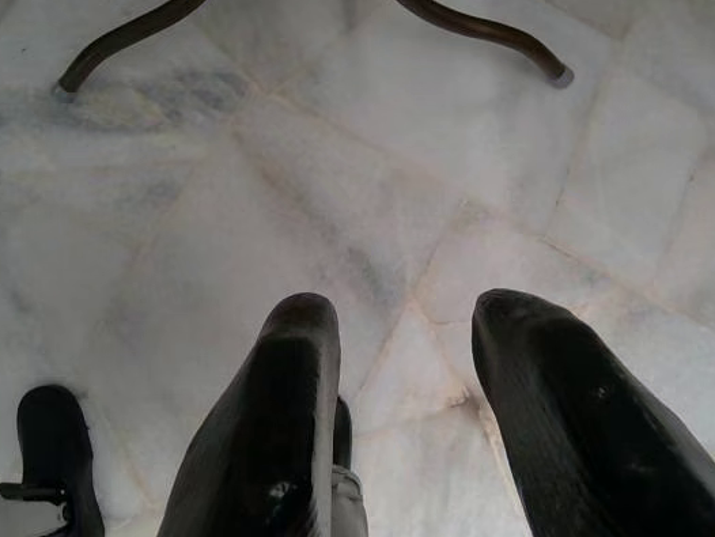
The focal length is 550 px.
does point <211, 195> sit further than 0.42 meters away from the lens Yes
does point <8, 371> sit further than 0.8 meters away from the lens No
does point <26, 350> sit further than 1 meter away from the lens No
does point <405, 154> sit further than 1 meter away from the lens No
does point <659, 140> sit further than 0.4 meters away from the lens Yes
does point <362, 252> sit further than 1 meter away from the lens No
